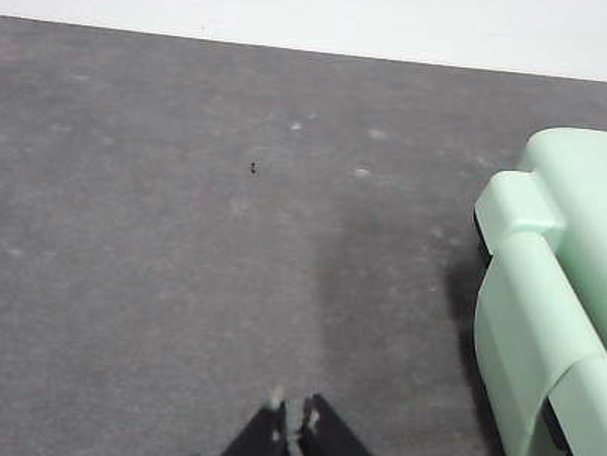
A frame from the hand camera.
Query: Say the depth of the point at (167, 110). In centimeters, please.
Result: 53.0 centimeters
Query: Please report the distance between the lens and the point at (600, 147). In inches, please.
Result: 12.6 inches
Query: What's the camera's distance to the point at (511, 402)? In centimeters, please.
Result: 24.6 centimeters
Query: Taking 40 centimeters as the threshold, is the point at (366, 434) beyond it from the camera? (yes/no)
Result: no
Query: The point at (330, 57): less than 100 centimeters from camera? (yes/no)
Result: yes
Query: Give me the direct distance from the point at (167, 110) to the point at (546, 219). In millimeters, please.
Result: 337 millimeters
